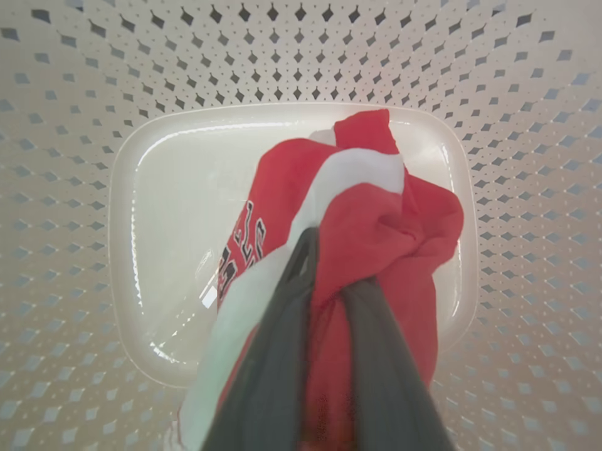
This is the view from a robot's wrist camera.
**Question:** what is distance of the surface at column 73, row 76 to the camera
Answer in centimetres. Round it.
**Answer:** 16 centimetres

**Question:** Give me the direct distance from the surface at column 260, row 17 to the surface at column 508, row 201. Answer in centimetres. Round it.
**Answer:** 18 centimetres

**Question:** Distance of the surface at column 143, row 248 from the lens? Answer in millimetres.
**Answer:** 238 millimetres

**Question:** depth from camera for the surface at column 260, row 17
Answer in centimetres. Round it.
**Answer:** 14 centimetres

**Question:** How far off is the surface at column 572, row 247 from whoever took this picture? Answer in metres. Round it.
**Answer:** 0.15 metres

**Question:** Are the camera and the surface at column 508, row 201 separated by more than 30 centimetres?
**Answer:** No

